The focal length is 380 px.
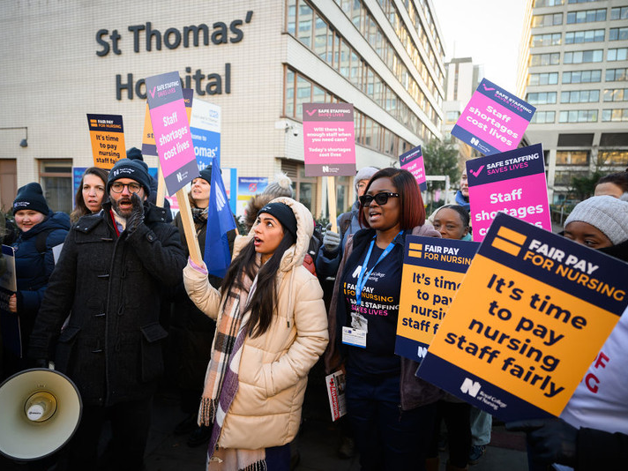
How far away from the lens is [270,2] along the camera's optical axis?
493 inches

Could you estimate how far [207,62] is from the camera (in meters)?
13.3

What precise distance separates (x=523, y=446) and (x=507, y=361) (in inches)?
108

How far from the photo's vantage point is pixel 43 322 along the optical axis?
239 centimetres

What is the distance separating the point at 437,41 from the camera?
147 ft

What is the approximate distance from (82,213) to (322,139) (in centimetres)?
271

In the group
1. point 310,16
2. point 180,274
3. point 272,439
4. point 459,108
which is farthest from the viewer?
point 459,108

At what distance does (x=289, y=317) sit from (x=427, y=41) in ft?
142

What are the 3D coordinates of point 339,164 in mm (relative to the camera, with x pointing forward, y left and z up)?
(4672, -308, 873)

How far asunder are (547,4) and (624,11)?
10882 millimetres

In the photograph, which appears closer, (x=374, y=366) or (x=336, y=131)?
(x=374, y=366)

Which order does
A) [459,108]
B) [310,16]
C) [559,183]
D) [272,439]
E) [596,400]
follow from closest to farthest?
1. [596,400]
2. [272,439]
3. [310,16]
4. [559,183]
5. [459,108]

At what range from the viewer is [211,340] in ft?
10.9

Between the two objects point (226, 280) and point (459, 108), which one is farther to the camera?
point (459, 108)

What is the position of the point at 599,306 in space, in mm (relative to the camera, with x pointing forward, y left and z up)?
(1221, -910, -227)

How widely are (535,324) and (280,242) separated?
55.5 inches

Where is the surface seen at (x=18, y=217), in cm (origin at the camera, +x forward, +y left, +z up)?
(298, 234, 14)

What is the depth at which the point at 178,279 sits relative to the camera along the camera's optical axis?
2.53 meters

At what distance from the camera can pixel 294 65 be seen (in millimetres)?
13181

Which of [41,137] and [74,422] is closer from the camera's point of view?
[74,422]

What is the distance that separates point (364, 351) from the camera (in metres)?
2.28

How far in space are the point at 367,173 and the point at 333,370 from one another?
2709 millimetres

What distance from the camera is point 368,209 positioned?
7.98ft
